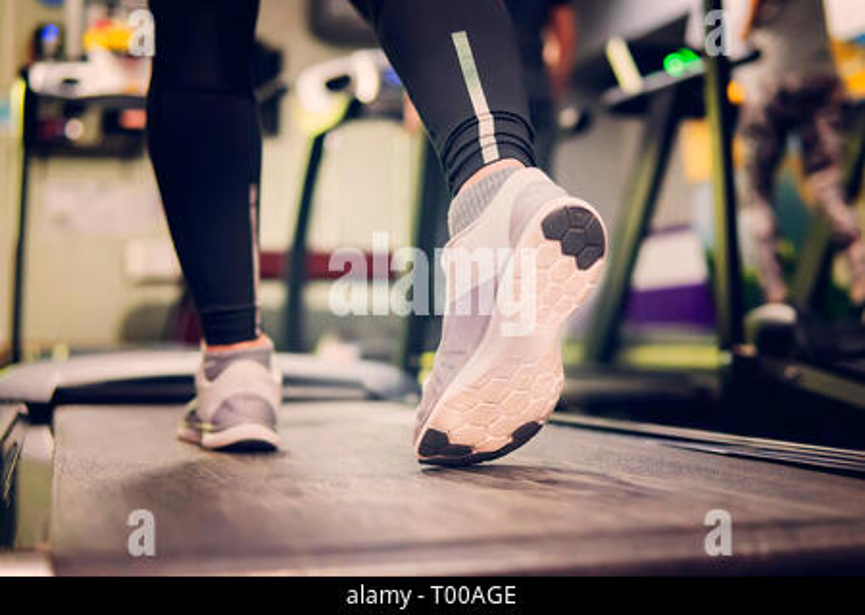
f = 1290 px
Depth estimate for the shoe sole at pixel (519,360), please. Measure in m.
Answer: 1.032 metres.
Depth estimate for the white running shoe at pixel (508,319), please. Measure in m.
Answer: 1.031 metres.
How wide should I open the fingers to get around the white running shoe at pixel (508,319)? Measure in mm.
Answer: 96 millimetres.
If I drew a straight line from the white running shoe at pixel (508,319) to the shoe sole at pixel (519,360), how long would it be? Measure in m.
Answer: 0.034 metres.
